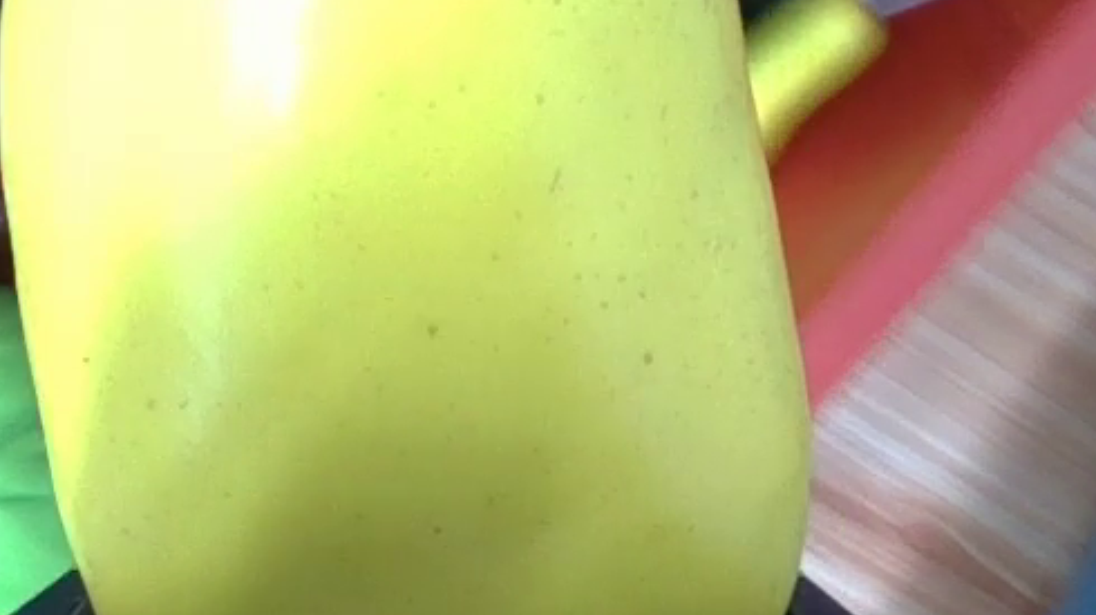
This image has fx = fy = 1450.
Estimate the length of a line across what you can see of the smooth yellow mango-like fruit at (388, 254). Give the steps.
Physical size ≈ 5.7 cm
Edge pixels: (22, 305), (771, 202)
Size in pixels = √((771 − 22)² + (305 − 202)²) = 756 px
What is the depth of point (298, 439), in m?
0.099
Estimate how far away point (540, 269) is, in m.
0.094
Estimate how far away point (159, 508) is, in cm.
10.8
